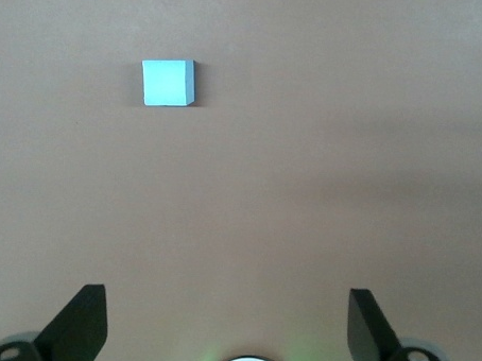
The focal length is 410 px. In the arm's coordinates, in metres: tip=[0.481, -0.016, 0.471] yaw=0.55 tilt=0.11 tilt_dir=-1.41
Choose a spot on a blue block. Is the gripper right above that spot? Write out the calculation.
Blue block: at (169, 78)
Spot straight below the gripper: (260, 138)
Gap right in the image ≈ -0.119 m
Gap up in the image ≈ 0.093 m
Image right, in the arm's axes = (cos(yaw), sin(yaw)) = (cos(0.55), sin(0.55)) = (0.853, 0.523)
Image up, in the arm's axes = (-sin(yaw), cos(yaw)) = (-0.523, 0.853)
Move = gap right · image right + gap up · image up = -0.119 · (0.853, 0.523) + 0.093 · (-0.523, 0.853) = (-0.150, 0.017) m
New position = tip + move = (0.481, -0.016) + (-0.150, 0.017) = (0.331, 0.001) m
Length of the move = √((-0.150)² + 0.017²) = 0.151 m
Lined up (within 0.02 m)? 0.151 ≥ 0.02, so no
